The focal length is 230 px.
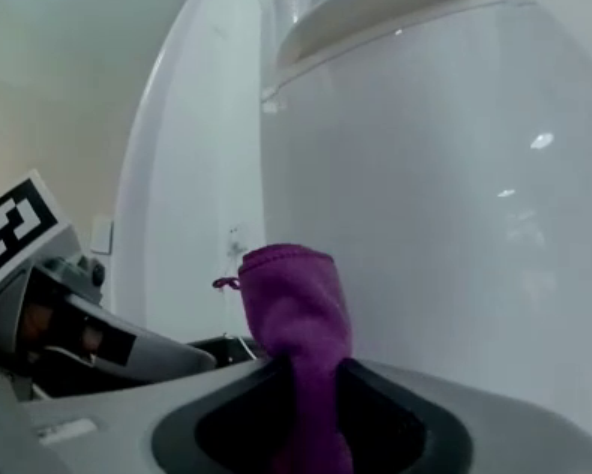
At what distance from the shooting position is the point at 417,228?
0.12m

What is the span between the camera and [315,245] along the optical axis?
16.1 centimetres

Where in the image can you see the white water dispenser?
[480,161]

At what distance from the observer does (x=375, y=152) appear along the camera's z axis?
14.3 cm

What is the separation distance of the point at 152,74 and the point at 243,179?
502mm

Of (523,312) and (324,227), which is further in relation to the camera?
(324,227)

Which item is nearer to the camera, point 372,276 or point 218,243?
point 372,276

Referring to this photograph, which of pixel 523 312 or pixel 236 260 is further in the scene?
pixel 236 260

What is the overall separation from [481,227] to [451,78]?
0.347ft

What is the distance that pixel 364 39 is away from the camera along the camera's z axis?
15.7 cm

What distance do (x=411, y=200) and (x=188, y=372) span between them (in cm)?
17.9

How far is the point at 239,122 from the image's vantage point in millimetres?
704

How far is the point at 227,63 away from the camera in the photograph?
0.85 meters

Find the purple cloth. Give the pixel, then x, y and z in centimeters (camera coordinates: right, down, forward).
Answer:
[294, 302], at (-0.1, 3.0, 10.2)

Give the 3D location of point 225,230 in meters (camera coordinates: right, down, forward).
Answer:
(-0.209, -0.020, 0.658)

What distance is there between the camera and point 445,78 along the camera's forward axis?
0.387 feet

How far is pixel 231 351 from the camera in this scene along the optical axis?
59.9 cm

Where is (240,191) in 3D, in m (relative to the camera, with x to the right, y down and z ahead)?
(-0.162, -0.132, 0.643)

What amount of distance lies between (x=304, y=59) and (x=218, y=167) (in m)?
0.60
